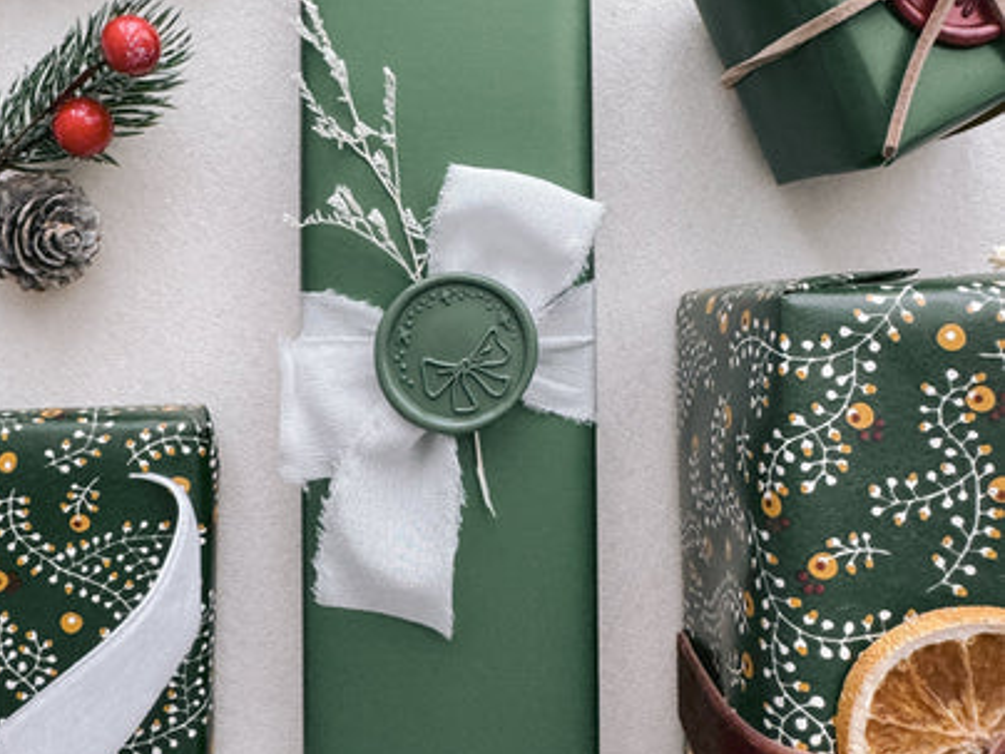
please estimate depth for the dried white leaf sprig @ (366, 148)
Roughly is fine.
11 inches
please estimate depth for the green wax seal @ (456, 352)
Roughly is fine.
10 inches
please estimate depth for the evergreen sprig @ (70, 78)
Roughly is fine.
11 inches
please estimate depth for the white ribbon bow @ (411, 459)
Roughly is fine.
11 inches
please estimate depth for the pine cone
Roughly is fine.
11 inches
